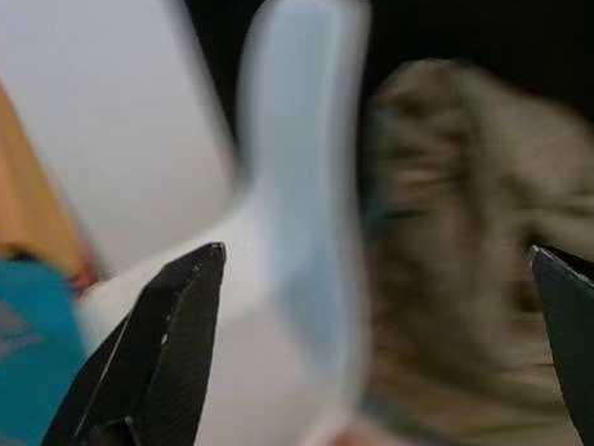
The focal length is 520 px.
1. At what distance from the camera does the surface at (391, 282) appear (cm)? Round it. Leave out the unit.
83
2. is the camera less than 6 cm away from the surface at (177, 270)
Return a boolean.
false
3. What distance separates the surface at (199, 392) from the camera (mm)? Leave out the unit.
94
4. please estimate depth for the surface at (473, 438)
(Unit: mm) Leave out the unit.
837
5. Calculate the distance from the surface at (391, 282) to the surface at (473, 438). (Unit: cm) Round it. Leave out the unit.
28
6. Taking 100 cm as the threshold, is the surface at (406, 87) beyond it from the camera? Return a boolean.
false
